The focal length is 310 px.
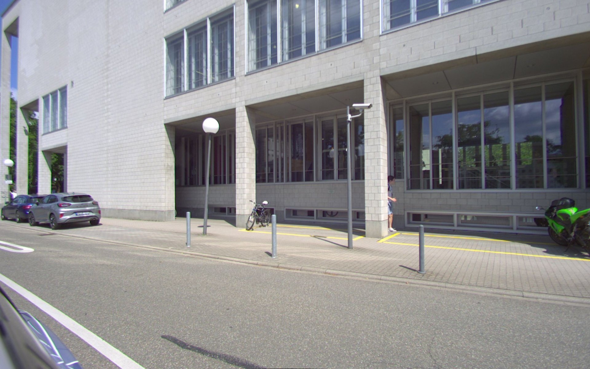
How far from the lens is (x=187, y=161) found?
2282 centimetres

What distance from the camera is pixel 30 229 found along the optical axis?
1439cm

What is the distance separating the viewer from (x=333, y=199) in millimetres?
12702

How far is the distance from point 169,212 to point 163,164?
2.31 m

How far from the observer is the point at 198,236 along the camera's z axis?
10.7 m

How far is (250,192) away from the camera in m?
12.2

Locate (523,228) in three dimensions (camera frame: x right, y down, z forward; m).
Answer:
(7.26, 1.36, 9.54)

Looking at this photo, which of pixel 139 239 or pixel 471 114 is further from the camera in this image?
pixel 471 114

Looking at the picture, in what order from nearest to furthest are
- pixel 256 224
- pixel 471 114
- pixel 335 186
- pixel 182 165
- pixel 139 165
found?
pixel 256 224 → pixel 335 186 → pixel 471 114 → pixel 139 165 → pixel 182 165

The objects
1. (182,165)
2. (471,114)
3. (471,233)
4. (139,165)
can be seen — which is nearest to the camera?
(471,233)

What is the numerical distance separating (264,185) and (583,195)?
37.1ft

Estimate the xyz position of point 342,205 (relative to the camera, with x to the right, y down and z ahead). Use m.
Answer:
(2.11, 0.88, 12.47)

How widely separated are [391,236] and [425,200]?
2193 mm

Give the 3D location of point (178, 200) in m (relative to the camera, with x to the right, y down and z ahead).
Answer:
(-6.70, 1.00, 18.43)

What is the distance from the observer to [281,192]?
14.2m

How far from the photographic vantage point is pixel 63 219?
12.9 m

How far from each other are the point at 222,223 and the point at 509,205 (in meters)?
11.4

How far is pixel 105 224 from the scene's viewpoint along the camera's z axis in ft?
51.2

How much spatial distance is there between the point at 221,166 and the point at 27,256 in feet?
33.6

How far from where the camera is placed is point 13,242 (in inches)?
408

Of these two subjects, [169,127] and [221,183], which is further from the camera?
[221,183]

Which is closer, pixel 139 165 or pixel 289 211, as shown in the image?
pixel 289 211

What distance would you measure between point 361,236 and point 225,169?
11.3 meters
